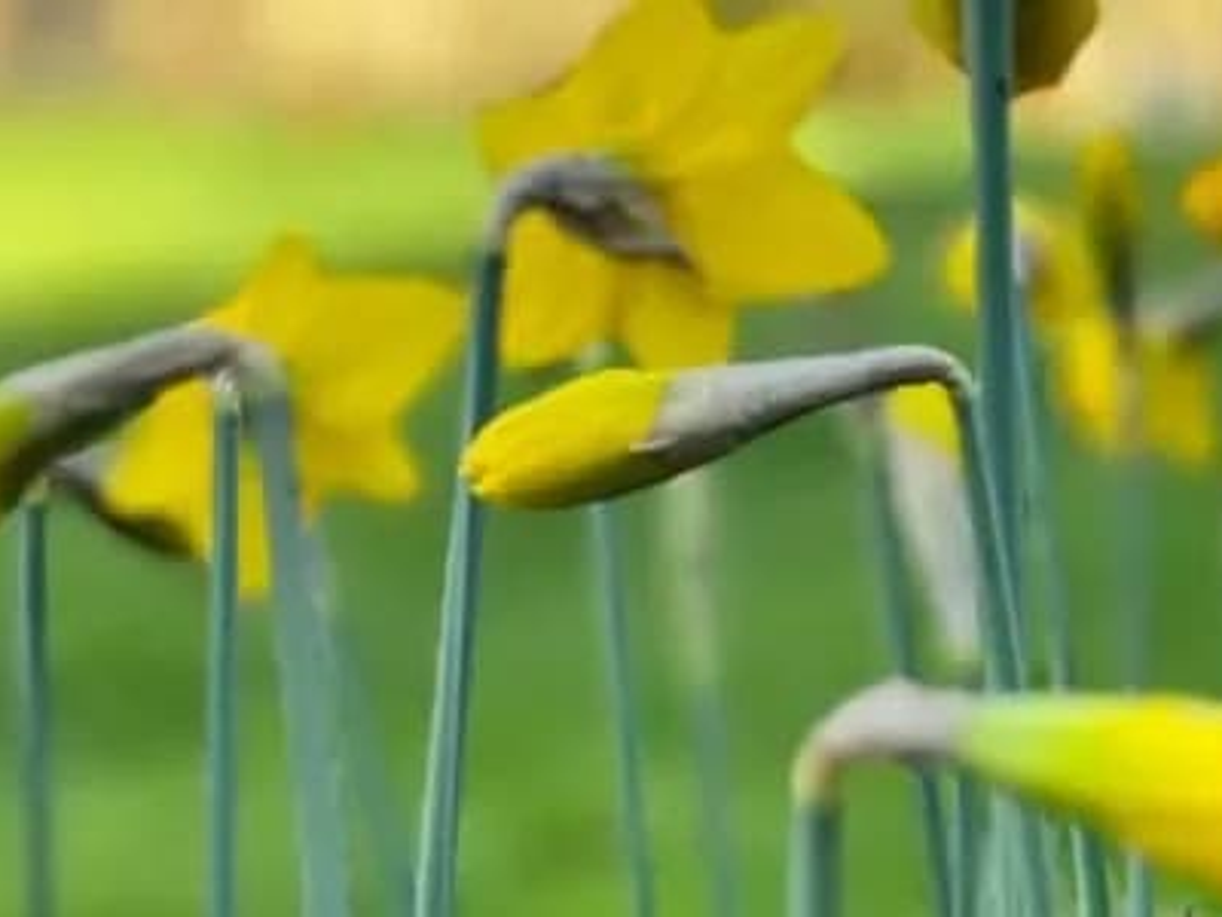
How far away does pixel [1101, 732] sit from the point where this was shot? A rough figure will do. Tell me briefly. Depth: 81cm.
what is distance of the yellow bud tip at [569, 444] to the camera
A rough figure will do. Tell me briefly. 93cm from the camera.
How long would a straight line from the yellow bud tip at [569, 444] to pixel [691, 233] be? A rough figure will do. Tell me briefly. Just about 18cm.
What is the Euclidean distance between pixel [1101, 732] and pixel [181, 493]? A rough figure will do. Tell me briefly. Around 40cm.
